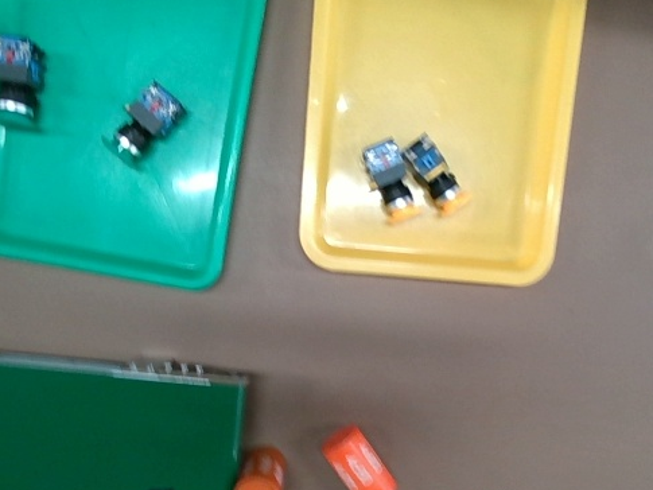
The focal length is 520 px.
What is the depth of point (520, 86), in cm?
54.5
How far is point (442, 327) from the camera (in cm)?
57.1
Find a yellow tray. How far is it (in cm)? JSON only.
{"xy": [470, 67], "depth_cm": 53.8}
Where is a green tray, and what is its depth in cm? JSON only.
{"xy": [43, 193], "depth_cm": 51.6}
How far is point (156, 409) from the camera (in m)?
0.48
